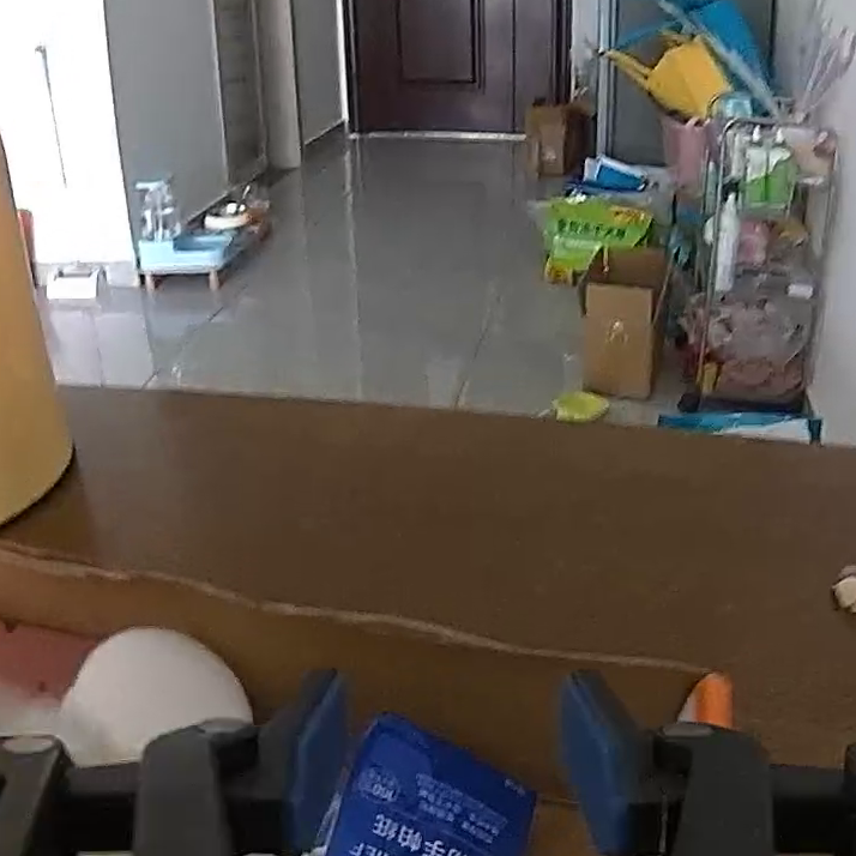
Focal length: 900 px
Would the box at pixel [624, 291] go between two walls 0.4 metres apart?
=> Yes.
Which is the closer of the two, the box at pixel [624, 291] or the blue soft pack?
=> blue soft pack
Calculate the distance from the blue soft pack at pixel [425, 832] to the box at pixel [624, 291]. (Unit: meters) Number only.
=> 1.841
